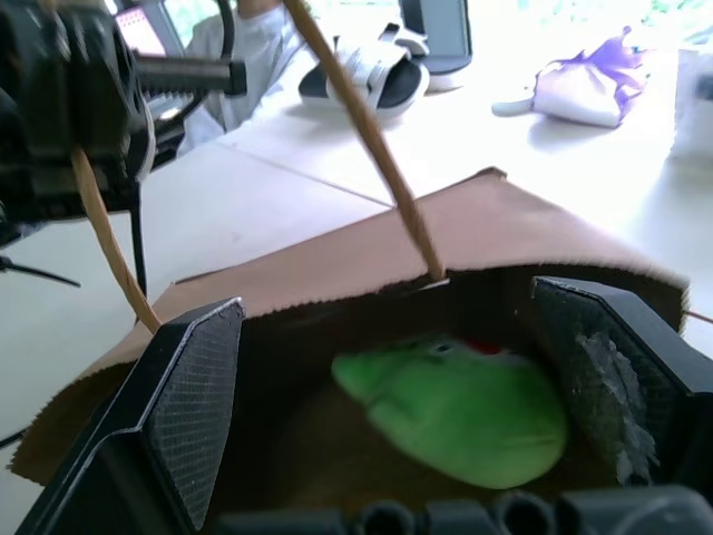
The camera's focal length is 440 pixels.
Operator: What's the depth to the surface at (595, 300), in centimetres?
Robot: ~7.8 centimetres
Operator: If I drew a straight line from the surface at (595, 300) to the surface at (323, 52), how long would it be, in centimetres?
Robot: ~8.5 centimetres
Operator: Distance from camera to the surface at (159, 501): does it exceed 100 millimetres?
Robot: No
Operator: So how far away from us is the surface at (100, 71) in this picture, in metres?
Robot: ~0.106 metres
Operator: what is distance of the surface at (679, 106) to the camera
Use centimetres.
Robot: ~32.6 centimetres
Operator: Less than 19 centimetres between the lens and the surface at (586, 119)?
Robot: No
